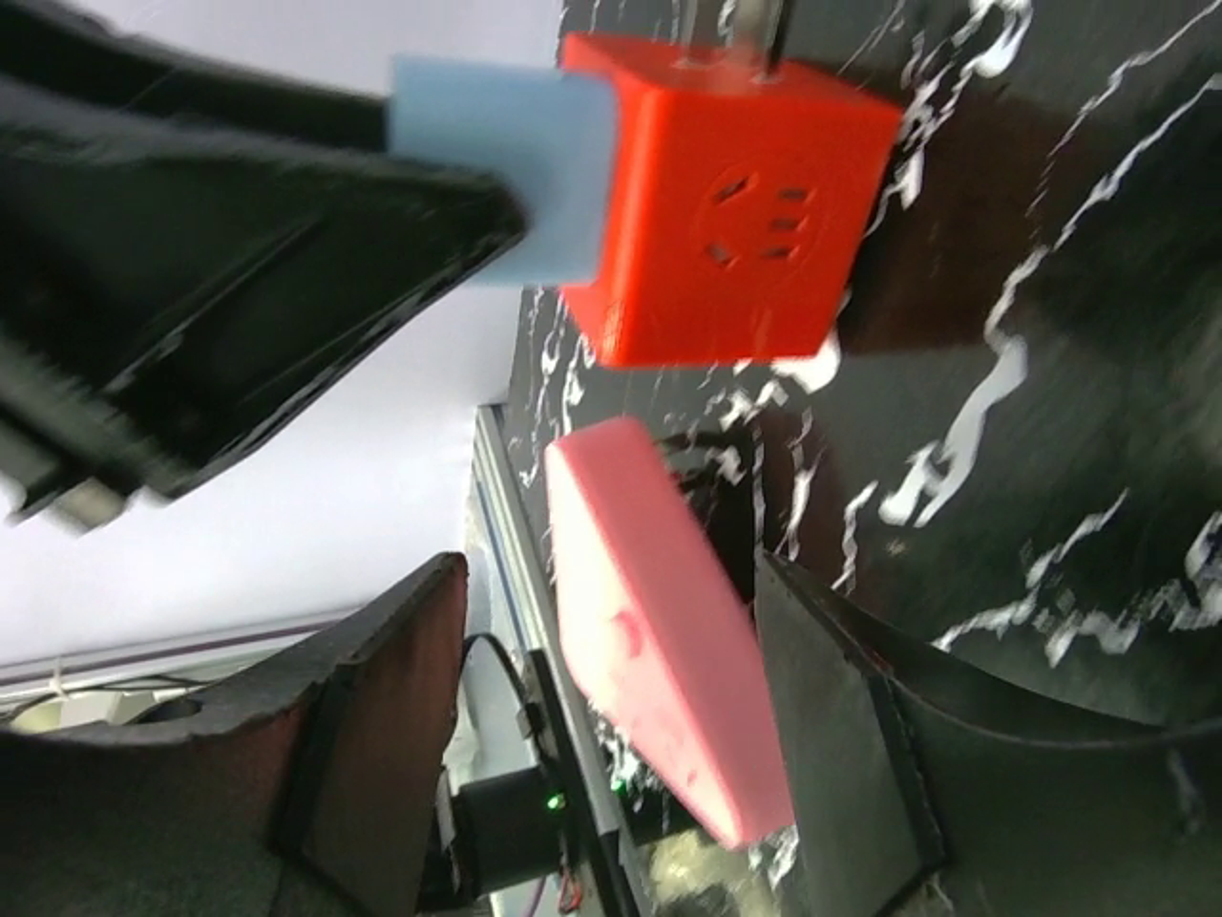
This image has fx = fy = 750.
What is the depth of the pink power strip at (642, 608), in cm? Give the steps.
Physical span ~ 12.9 cm
Endpoints: (558, 440), (757, 840)
Span in pixels = sqrt((757 - 558)**2 + (840 - 440)**2) = 447 px
Depth = focal length * physical span / span in pixels = 750 * 12.9 / 447 = 21.6 cm
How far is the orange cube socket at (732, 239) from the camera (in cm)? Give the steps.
Physical span ~ 6.0 cm
Endpoints: (732, 71), (732, 362)
Span in pixels = 362 - 71 = 291 px
Depth = focal length * physical span / span in pixels = 750 * 6.0 / 291 = 15.5 cm
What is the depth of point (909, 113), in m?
0.16
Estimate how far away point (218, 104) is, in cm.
14.4
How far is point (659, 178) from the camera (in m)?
0.14
